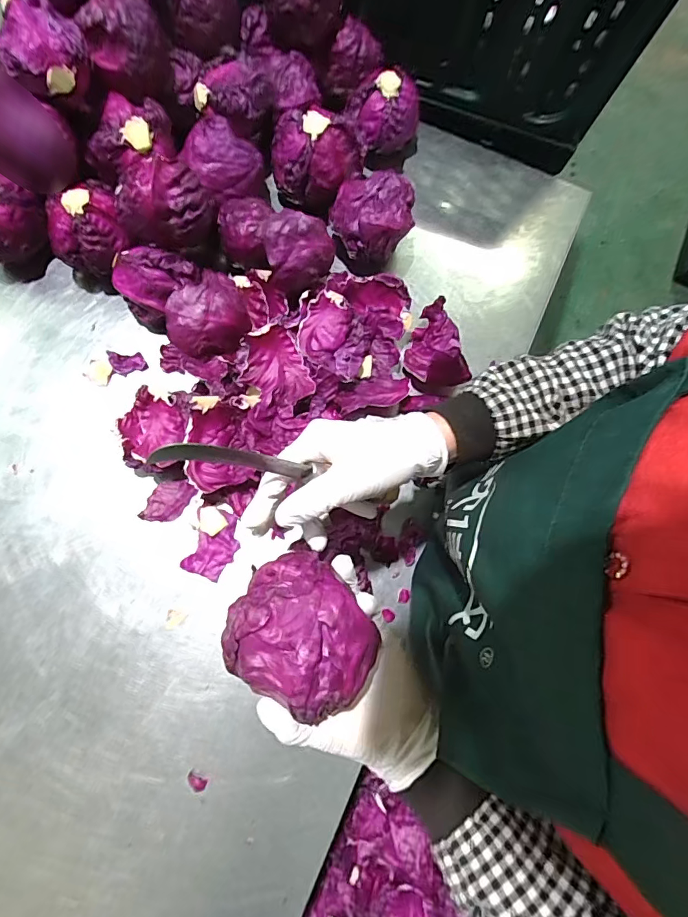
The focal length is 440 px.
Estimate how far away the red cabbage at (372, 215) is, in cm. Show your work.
Opposite edges: (372, 171), (372, 274)
Physical size ≈ 13.1 cm
Apparent size = 274 - 171 = 103 px
Depth = focal length · physical size / apparent size = 440 · 13.1 / 103 = 56.0 cm
